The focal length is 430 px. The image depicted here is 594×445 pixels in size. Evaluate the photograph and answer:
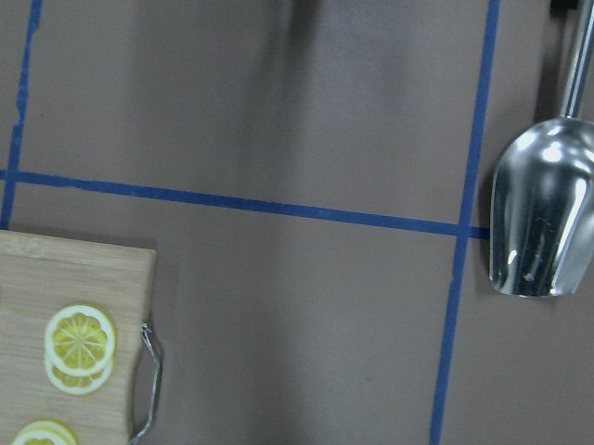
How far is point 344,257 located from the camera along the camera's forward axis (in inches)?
14.44

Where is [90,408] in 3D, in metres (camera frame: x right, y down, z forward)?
(-0.172, 0.155, 0.354)

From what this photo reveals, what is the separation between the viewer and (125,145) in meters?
0.372

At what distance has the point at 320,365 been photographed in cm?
36.7

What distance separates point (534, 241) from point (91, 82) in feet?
1.288

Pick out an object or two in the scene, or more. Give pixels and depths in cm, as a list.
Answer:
- shiny metal scoop (542, 217): 33.3 cm

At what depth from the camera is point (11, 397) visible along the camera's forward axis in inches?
14.03

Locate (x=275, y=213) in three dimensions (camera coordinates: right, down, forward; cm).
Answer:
(-2.0, -0.6, 36.8)

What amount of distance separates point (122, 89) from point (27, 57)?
0.091 m

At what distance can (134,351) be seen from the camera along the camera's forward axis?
0.355m

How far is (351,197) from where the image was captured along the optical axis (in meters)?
0.366

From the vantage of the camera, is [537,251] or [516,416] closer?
[537,251]

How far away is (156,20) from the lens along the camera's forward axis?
0.372 meters

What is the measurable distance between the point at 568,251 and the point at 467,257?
0.242 feet

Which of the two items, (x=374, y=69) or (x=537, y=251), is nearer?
(x=537, y=251)

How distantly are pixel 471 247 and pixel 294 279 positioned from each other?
0.152 m

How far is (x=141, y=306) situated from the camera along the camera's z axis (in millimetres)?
356
